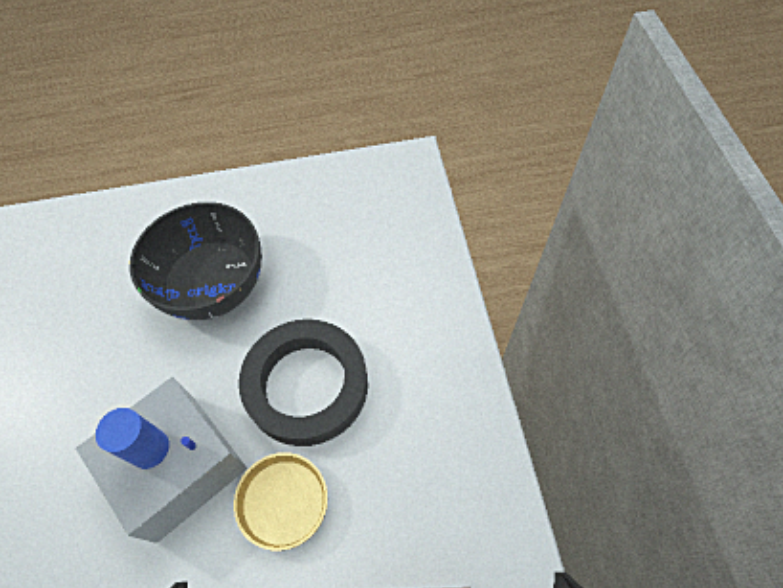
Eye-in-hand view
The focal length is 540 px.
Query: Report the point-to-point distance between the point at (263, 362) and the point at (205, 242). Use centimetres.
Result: 17
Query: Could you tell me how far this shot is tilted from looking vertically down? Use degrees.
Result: 31
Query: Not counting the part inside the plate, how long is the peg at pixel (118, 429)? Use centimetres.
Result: 5
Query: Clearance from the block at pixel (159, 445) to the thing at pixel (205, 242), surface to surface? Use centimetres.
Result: 7
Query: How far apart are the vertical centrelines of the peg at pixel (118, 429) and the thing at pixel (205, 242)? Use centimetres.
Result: 19
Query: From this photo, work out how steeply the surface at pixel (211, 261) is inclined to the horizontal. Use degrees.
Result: 0
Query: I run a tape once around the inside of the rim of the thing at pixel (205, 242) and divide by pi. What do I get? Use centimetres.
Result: 12
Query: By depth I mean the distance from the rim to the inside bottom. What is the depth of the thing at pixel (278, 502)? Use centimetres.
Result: 1
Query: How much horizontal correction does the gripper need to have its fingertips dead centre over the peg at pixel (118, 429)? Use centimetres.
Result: 22
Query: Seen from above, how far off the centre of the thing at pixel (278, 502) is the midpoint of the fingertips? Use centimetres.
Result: 12
